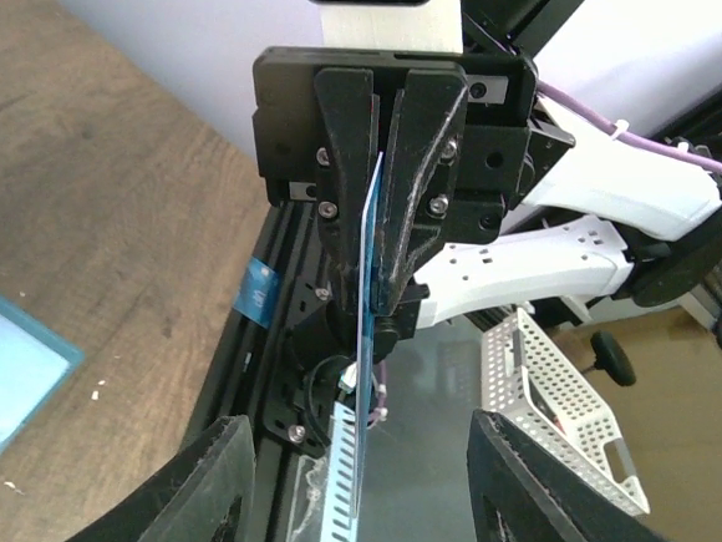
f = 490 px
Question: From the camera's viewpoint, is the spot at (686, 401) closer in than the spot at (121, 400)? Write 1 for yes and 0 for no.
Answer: 0

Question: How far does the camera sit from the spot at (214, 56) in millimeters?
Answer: 616

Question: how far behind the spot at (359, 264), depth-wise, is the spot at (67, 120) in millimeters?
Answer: 326

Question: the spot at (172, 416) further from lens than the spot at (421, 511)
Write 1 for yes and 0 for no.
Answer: 0

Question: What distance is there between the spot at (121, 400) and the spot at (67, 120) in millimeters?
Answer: 275

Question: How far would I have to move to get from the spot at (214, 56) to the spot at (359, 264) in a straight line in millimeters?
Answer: 596

